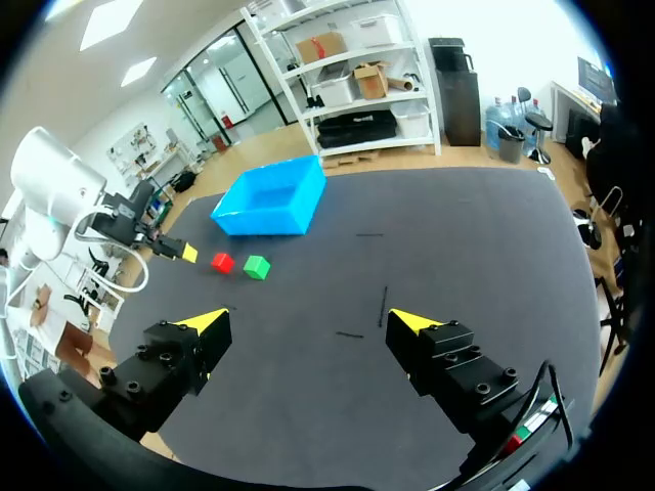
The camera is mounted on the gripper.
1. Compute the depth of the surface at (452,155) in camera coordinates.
About 141.5 cm.
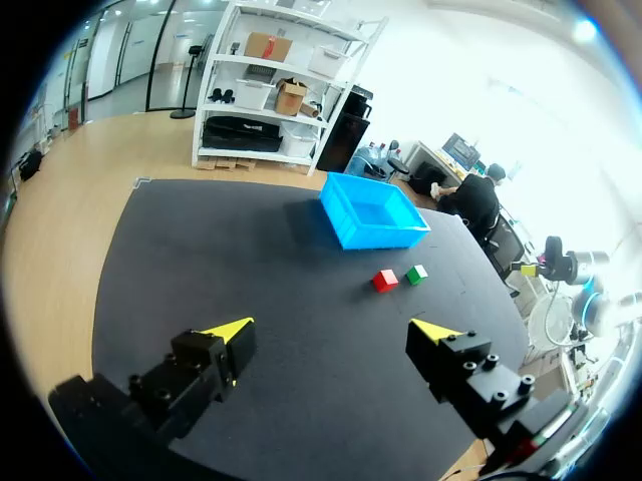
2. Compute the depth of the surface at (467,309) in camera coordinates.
About 44.5 cm.
